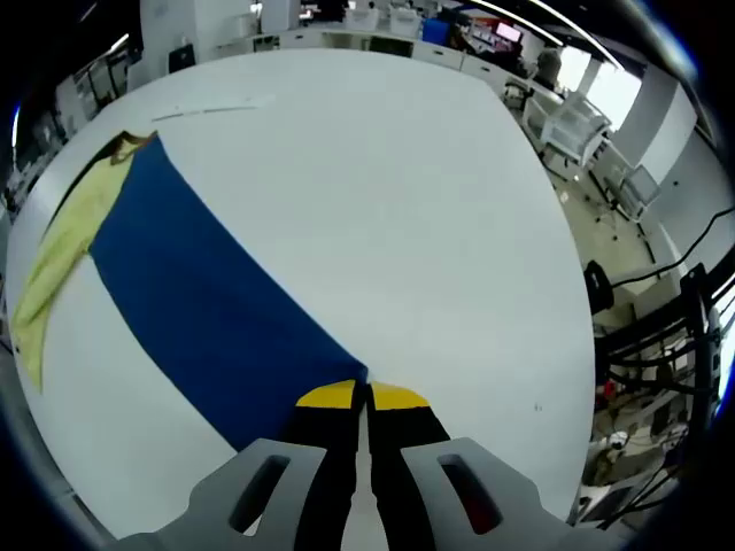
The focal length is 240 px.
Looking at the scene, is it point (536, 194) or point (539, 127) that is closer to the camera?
point (536, 194)

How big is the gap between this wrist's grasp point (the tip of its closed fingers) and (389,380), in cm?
0.5

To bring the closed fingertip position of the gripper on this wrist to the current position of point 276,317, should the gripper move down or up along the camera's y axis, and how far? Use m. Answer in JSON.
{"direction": "up", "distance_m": 0.031}

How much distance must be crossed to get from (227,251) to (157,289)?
63mm

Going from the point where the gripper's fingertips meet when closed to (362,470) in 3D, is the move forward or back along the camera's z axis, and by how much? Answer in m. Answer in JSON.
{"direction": "back", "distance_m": 0.027}

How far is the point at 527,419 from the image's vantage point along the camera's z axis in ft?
0.39

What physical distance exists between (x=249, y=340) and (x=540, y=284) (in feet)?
0.74

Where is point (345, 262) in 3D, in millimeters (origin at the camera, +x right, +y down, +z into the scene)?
(-12, -9, 161)

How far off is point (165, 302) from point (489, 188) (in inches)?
12.09

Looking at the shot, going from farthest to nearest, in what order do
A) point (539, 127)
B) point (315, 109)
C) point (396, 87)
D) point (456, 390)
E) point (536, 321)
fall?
1. point (539, 127)
2. point (396, 87)
3. point (315, 109)
4. point (536, 321)
5. point (456, 390)

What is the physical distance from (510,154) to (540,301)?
242 millimetres

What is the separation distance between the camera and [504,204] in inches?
8.40

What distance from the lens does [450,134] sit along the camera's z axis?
27.3 cm

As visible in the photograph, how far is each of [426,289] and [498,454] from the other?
0.12 m

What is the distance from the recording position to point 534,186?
24.5 cm

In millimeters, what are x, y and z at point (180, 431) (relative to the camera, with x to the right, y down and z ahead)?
(-111, 94, 94)

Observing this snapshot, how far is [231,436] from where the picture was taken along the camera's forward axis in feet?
0.33

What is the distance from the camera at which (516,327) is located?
0.15 m

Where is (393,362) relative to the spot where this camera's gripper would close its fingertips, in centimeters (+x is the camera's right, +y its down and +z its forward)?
(0.6, -0.6, 0.5)

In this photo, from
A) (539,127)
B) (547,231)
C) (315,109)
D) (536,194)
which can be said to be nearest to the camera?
(547,231)

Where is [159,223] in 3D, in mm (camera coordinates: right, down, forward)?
(-182, -48, 157)

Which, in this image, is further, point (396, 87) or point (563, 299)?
point (396, 87)

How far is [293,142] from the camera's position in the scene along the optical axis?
22.6 cm

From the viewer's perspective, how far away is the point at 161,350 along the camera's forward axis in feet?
0.36

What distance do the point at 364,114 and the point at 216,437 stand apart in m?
0.37

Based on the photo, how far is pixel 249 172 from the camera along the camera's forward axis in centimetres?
19.8
